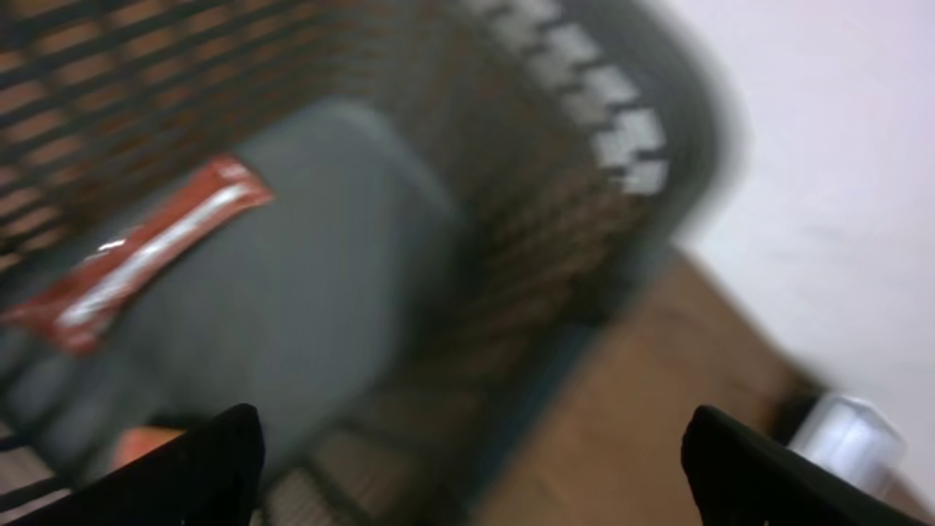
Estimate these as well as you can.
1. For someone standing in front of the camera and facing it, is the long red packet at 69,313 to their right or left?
right
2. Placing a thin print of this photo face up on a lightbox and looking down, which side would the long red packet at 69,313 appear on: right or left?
left
